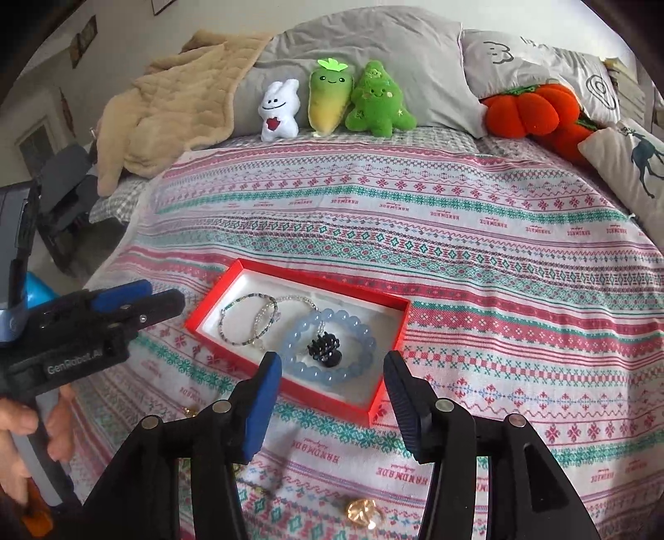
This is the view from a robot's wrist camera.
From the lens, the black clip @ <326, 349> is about 184 millimetres away.
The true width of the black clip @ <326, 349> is 27 millimetres.
